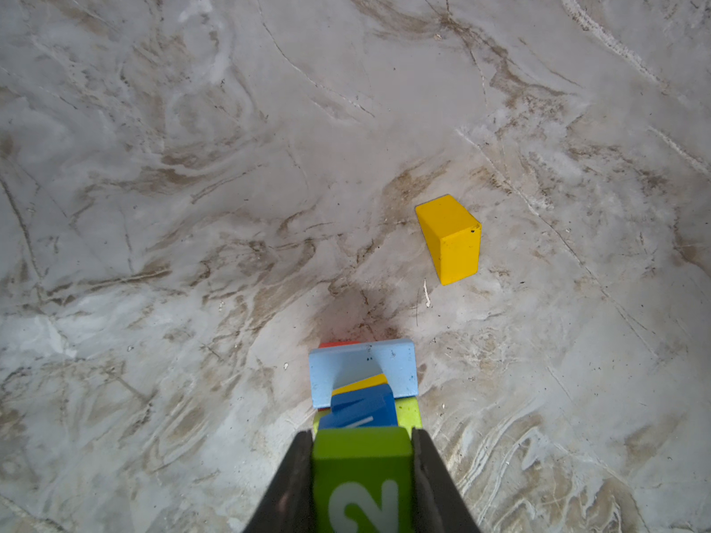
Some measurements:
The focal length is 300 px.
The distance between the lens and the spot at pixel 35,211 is 21 centimeters.
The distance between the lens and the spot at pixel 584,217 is 23 centimeters.
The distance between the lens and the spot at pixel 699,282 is 23 centimeters.
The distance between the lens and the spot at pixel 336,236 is 22 centimeters.
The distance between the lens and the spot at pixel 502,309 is 22 centimeters.
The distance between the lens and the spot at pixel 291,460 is 8 centimeters.
